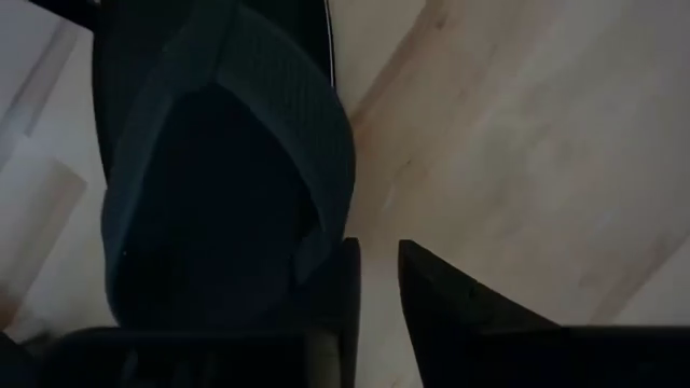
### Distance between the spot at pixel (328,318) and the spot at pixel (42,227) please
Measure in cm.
19.7 centimeters

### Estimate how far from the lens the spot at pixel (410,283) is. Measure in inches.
3.5 inches

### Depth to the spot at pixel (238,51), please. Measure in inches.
3.7 inches

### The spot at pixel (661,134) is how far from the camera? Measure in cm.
13.9 centimeters

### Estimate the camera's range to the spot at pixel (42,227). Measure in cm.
18.0 centimeters

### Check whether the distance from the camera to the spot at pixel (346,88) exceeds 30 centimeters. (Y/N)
N

